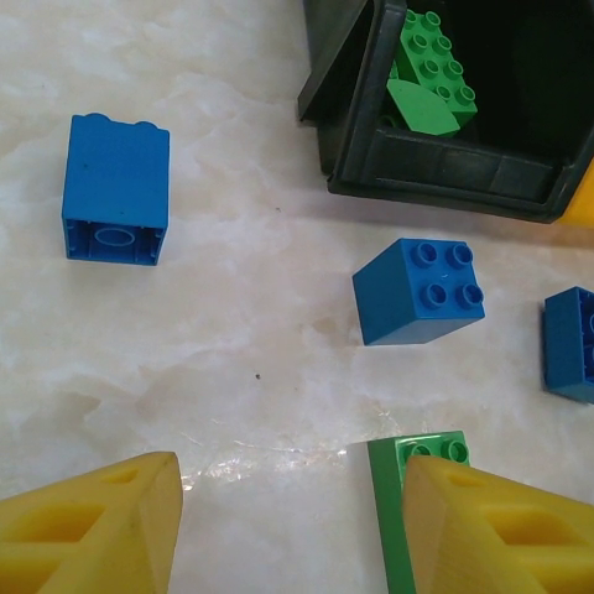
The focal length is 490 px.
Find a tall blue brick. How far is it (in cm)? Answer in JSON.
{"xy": [587, 339], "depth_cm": 22.9}
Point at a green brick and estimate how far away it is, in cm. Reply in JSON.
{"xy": [389, 454], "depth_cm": 17.7}
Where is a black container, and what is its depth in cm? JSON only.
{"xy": [548, 73], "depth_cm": 23.0}
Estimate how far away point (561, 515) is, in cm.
6.8
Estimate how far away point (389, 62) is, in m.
0.171
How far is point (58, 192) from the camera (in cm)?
18.0
